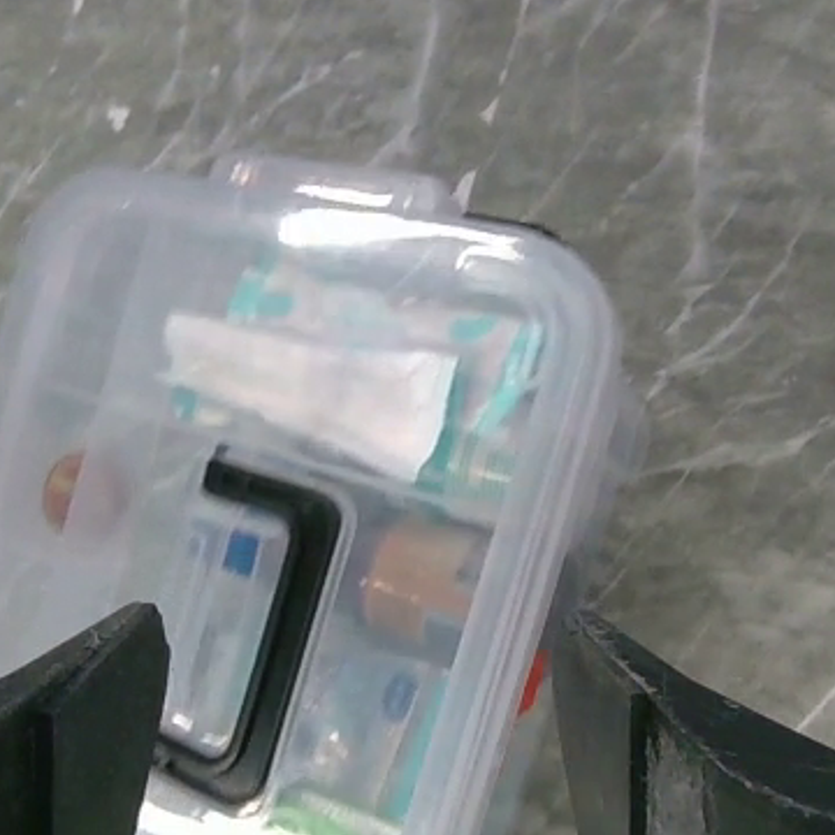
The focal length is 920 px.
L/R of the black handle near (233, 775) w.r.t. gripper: left
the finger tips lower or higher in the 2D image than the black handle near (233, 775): higher
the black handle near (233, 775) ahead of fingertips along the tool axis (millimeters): 7
